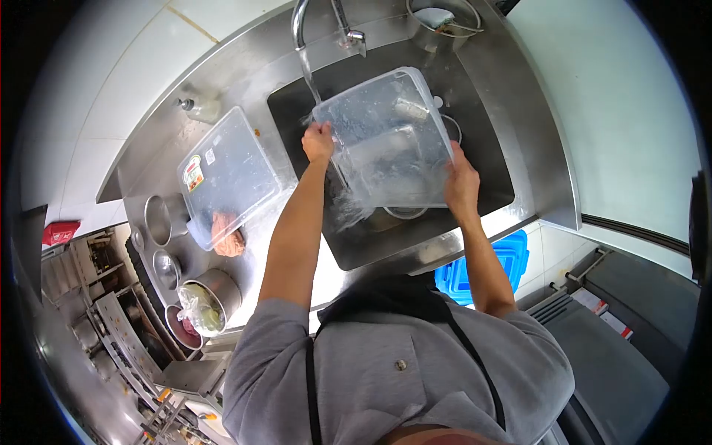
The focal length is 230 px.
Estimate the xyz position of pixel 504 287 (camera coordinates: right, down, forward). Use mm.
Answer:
(283, 117, 373)

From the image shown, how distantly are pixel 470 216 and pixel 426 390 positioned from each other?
305mm

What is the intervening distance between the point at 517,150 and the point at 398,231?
0.477m

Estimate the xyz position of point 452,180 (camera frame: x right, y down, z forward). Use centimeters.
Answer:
(16.3, -8.5, 37.4)

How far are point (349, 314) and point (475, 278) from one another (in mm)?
255

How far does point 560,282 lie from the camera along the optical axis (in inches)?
54.33

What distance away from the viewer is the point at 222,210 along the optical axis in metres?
0.517

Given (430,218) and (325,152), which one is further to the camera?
(430,218)

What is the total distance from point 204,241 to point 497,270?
2.338ft

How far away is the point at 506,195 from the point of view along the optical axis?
66.6 cm

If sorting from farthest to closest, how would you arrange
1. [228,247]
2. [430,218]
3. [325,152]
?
[430,218], [228,247], [325,152]

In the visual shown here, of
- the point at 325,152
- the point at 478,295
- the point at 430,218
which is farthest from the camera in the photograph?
the point at 430,218

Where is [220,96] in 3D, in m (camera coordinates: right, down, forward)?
(-0.387, -0.364, 0.461)

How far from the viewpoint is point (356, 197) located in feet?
1.992

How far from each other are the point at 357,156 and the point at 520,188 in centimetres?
45.6

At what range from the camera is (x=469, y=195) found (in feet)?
1.207

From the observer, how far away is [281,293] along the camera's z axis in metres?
0.283

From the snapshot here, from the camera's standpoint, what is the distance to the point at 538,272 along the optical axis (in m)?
1.500

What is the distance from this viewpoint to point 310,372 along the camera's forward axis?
194 mm

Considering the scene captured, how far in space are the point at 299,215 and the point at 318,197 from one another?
7.2 cm

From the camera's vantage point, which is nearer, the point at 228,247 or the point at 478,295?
the point at 478,295

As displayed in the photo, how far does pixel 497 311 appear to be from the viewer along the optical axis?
342 mm
